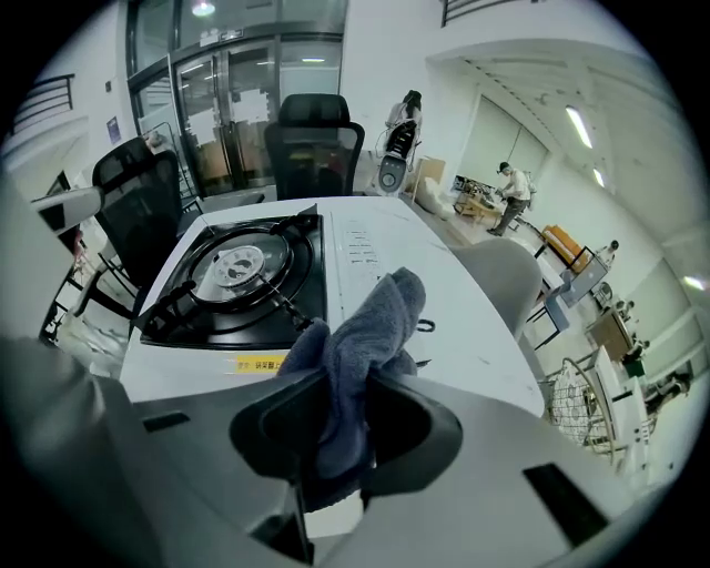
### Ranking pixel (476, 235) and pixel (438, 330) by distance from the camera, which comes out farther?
From the camera's viewpoint, the farther of pixel (476, 235) and pixel (438, 330) is pixel (476, 235).

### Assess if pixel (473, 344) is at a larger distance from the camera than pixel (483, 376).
Yes

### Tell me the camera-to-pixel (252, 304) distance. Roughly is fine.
The range from the camera to pixel (252, 304) is 15 cm.

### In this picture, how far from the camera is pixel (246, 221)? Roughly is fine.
The camera is separated from pixel (246, 221) by 23 cm.

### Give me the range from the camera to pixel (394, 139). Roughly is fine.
From the lens, pixel (394, 139) is about 141 cm away.

